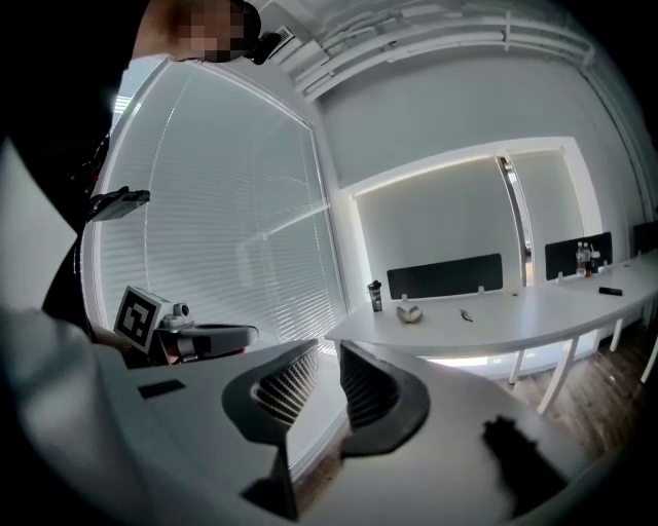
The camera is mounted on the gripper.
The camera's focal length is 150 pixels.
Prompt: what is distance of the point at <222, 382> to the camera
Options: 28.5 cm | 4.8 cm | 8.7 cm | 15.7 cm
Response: 4.8 cm

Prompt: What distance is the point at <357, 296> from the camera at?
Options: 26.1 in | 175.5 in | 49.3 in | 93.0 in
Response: 49.3 in

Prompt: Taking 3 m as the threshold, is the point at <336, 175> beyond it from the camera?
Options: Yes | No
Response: No

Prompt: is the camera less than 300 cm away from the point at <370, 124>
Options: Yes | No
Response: Yes

